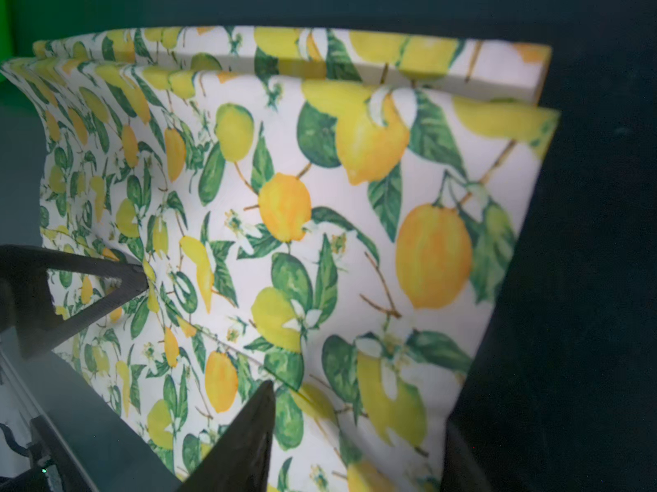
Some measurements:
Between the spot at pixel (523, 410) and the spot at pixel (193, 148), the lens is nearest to the spot at pixel (523, 410).
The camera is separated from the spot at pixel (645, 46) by 5.8 centimetres.
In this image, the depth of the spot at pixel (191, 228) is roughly 13.6 centimetres.
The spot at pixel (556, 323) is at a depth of 7.4 centimetres.
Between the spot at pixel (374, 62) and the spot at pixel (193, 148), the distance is 8.9 centimetres.
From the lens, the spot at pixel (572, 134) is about 6.7 centimetres away.
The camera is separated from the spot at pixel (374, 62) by 8.0 centimetres.
